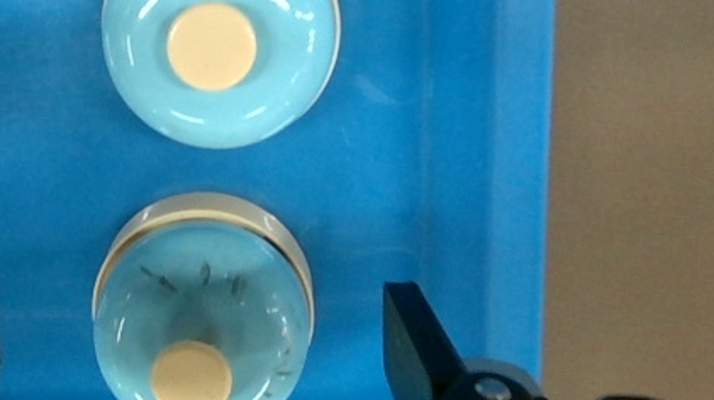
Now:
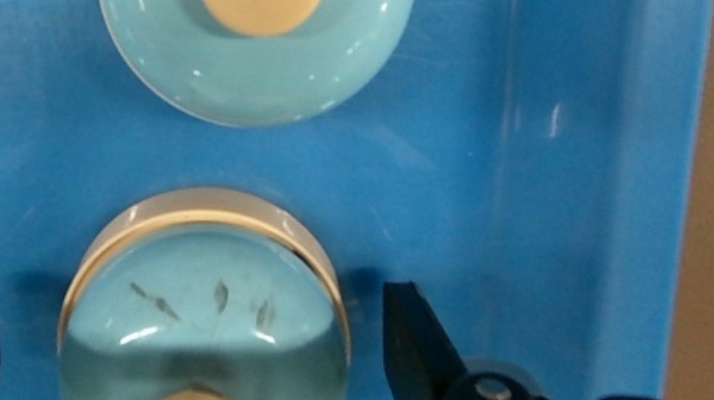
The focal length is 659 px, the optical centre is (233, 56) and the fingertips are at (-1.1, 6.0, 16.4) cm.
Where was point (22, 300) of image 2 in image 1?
[66, 283]
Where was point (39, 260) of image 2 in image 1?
[77, 251]
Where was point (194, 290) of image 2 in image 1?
[186, 270]
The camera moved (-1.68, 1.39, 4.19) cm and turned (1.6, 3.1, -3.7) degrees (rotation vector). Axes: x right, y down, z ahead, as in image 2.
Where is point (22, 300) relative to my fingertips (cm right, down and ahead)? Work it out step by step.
Same point in image 1: (66, 283)
Lens distortion: small
Corrected for the turn = (66, 283) rotated by (-1.6, -3.1, 3.7) degrees = (10, 295)
Shift in x = 10 - 22 = -12 px
Pixels from centre = 10 - 233 = -223 px
Depth = (focal length * move right - pixels from centre * move ahead) / shift = (659 * (-1.68) - (-223) * 4.19) / (-12) = (-1107.12 - (-934.37)) / (-12) = -172.75 / (-12) = 14.4 cm
Right of the camera = (x - centre x) * depth / focal length = (22 - 233) * 14.4 / 659 = -4.6 cm
Down from the camera = (y - centre y) * depth / focal length = (300 - 56) * 14.4 / 659 = 5.3 cm
From the fingertips = (right, down, depth) - fingertips = (-4.6, 5.3, 14.4) - (-1.1, 6.0, 16.4) = (-3.5, -0.7, -2.0) cm
Is that point where the fingertips would close? maybe
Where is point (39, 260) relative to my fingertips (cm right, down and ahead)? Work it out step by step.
Same point in image 1: (77, 251)
Lens distortion: small
Corrected for the turn = (77, 251) rotated by (-1.6, -3.1, 3.7) degrees = (24, 262)
Shift in x = 24 - 39 = -15 px
Pixels from centre = 24 - 233 = -209 px
Depth = (focal length * move right - pixels from centre * move ahead) / shift = (659 * (-1.68) - (-209) * 4.19) / (-15) = (-1107.12 - (-875.71)) / (-15) = -231.41 / (-15) = 15.4 cm
Right of the camera = (x - centre x) * depth / focal length = (39 - 233) * 15.4 / 659 = -4.5 cm
Down from the camera = (y - centre y) * depth / focal length = (260 - 56) * 15.4 / 659 = 4.8 cm
From the fingertips = (right, down, depth) - fingertips = (-4.5, 4.8, 15.4) - (-1.1, 6.0, 16.4) = (-3.4, -1.2, -1.0) cm
Is that point where the fingertips would close? maybe
